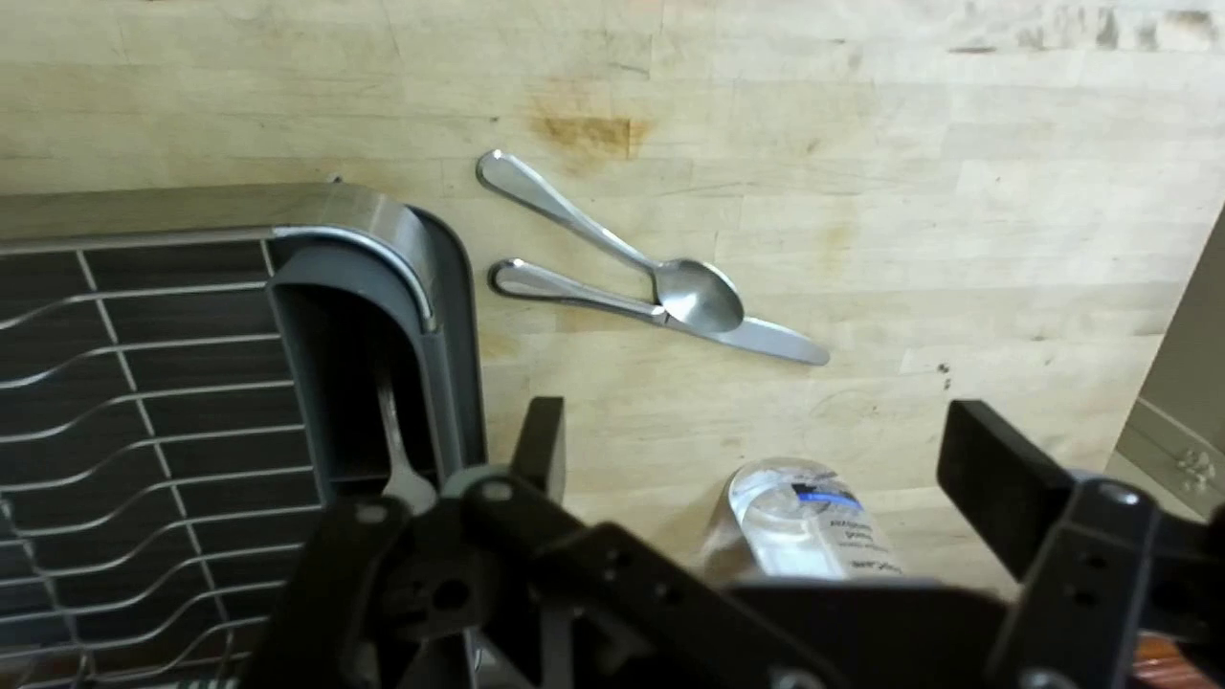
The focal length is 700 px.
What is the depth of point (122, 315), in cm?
37.6
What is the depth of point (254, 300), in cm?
38.4
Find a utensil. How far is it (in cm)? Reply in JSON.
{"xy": [402, 477], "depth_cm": 32.5}
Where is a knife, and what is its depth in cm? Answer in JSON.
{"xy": [521, 280], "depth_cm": 44.2}
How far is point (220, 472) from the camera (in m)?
0.43
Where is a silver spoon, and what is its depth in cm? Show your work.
Location: (695, 290)
Endpoints: (477, 173), (742, 319)
Span in the image = √((742 − 477)² + (319 − 173)²) = 303 px
Actual span ≈ 20.0 cm
Distance from the camera = focal length × actual span / span in the image = 700 × 20.0 / 303 = 46.2 cm
